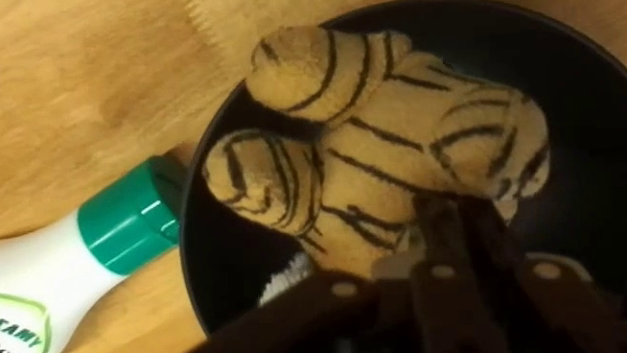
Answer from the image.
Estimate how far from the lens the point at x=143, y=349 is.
13.3 inches

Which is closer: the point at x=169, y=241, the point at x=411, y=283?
the point at x=411, y=283

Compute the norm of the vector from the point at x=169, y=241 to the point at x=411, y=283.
6.8 inches

